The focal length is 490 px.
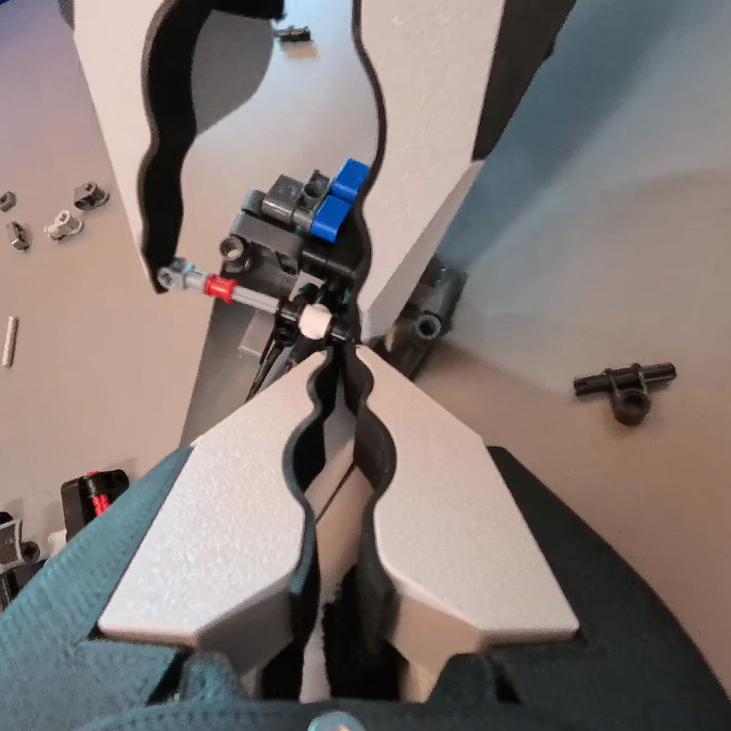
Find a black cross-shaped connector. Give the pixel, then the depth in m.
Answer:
(626, 386), 0.134 m

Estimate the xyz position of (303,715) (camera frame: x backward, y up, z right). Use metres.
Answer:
(-0.048, -0.037, -0.007)

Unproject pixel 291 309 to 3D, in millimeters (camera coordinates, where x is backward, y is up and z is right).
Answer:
(-146, 15, -23)

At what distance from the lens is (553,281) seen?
155mm

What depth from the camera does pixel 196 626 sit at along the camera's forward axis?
0.060 metres

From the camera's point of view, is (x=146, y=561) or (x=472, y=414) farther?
(x=472, y=414)

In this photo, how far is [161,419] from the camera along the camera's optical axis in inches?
7.09

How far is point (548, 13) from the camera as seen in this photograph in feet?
0.291

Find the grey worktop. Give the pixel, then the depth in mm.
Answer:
(708, 259), 144 mm

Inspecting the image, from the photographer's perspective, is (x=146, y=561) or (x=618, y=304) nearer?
(x=146, y=561)

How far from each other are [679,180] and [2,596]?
0.243 metres

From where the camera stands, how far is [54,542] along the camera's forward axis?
160 millimetres

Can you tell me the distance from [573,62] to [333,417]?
0.474 feet

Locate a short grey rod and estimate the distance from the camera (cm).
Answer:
(10, 340), 21.6 cm

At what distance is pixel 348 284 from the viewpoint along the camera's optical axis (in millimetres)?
153

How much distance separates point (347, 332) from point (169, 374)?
81mm

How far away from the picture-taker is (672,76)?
0.545ft

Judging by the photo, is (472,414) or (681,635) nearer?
(681,635)

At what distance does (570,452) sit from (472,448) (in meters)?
0.056

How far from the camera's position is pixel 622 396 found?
13.0 centimetres
